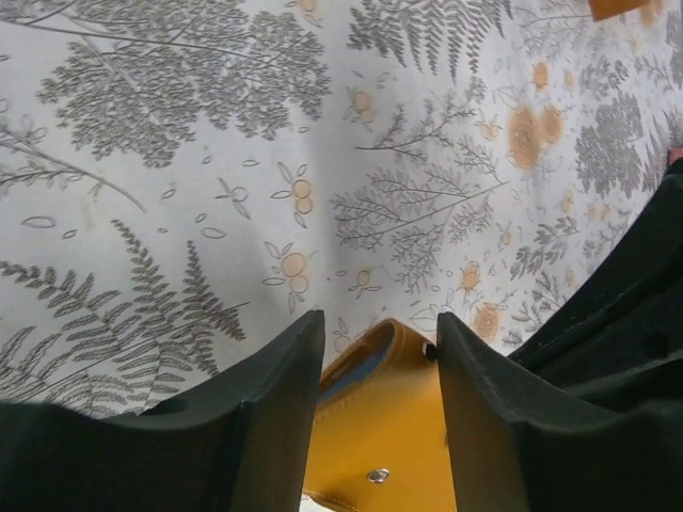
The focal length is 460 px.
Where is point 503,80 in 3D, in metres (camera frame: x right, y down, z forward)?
(0.114, -0.124, 0.314)

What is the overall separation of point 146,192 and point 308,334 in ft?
0.34

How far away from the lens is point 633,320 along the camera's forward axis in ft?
0.46

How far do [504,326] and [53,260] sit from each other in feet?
0.90

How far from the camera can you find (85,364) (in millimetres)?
176

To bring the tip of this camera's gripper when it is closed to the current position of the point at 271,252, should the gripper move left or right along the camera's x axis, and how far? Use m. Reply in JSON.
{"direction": "left", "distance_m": 0.045}

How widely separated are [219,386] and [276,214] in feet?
0.45

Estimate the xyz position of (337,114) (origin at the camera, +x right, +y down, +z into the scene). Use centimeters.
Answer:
(-0.1, -7.2, 23.6)

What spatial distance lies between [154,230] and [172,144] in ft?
0.12

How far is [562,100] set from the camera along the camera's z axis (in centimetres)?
36.2

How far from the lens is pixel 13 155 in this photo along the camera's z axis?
162 millimetres

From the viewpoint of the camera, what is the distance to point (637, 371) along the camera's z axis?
0.14 meters

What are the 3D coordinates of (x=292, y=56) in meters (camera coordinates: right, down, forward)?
(-0.022, -0.094, 0.220)

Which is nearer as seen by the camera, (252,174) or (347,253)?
(252,174)

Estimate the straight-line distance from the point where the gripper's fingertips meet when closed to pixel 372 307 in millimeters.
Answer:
105

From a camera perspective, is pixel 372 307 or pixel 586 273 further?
pixel 586 273

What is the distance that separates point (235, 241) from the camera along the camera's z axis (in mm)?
207

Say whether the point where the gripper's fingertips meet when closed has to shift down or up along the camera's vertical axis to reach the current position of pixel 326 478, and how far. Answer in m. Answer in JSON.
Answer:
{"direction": "down", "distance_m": 0.061}

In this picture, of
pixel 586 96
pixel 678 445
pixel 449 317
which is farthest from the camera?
pixel 586 96

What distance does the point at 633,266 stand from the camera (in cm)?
14.6

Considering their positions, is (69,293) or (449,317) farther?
(69,293)

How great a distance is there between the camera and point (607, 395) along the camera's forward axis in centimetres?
15.4

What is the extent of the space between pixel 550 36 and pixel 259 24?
0.832ft

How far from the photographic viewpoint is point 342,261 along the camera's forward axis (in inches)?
9.45

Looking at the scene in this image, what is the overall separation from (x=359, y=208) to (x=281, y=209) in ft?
0.15

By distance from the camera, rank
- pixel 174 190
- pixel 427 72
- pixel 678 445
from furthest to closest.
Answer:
pixel 427 72, pixel 174 190, pixel 678 445

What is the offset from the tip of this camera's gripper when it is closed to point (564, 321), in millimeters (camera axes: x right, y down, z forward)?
(67, 3, 9)
